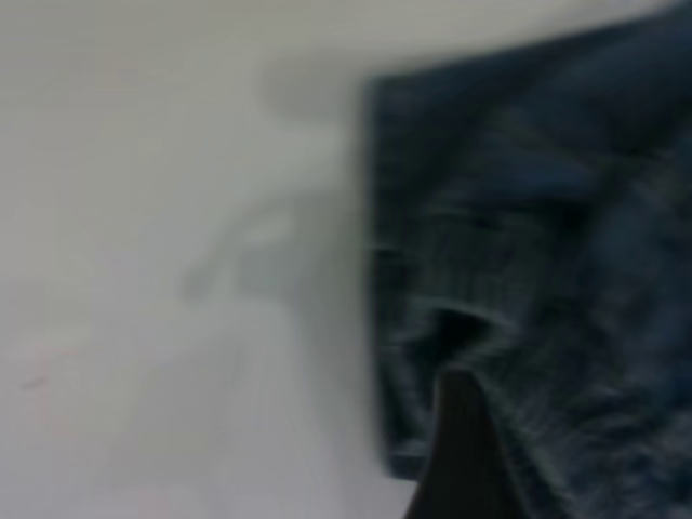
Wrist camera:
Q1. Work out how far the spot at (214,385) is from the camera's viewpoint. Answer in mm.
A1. 312 mm

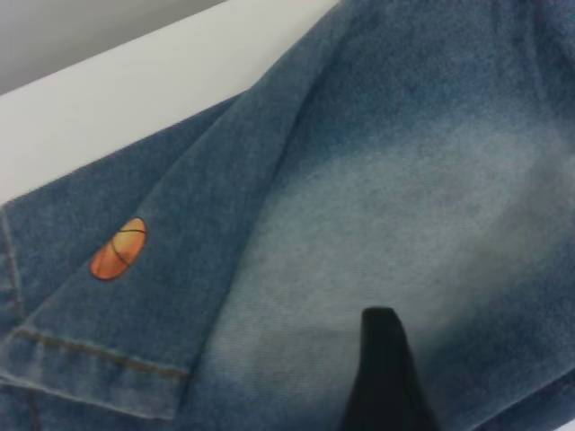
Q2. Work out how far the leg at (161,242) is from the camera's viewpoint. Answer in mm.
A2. 199 mm

